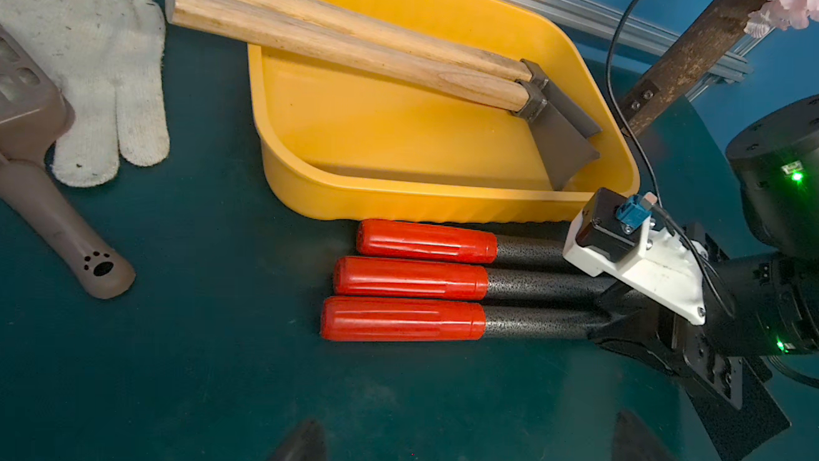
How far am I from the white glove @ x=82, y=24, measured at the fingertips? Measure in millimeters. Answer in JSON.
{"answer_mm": 354}
